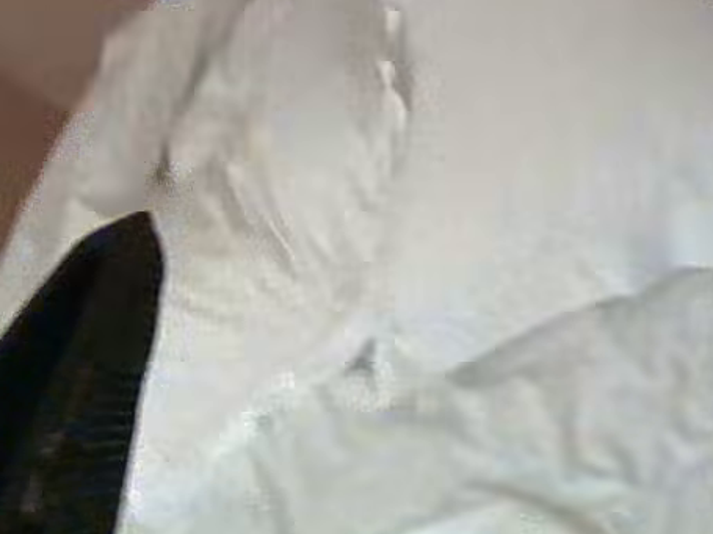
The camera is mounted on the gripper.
<question>Would point (x=345, y=317) be more than 40 cm from the camera in this shot?
(1) Yes (2) No</question>
<answer>1</answer>
<question>How much distance separates the camera from point (x=334, y=137)?
(1) 91 cm (2) 148 cm</question>
<answer>1</answer>
<question>Depth ordering question: point (x=90, y=25) in front of point (x=494, y=132) relative to the camera?
(1) Yes (2) No</question>
<answer>2</answer>
<question>Tell me the distance from the viewpoint to point (x=657, y=530).
(1) 104 cm (2) 61 cm</question>
<answer>2</answer>
<question>Point (x=615, y=184) is how far from the camera?
(1) 132 cm (2) 67 cm</question>
<answer>2</answer>
<question>Estimate how far from the lens point (x=679, y=115) is.
(1) 30 cm (2) 139 cm (3) 65 cm (4) 299 cm</question>
<answer>3</answer>
<question>Say how far point (x=679, y=115) is from point (x=615, y=184).
(1) 19 cm (2) 6 cm (3) 11 cm (4) 33 cm</question>
<answer>2</answer>
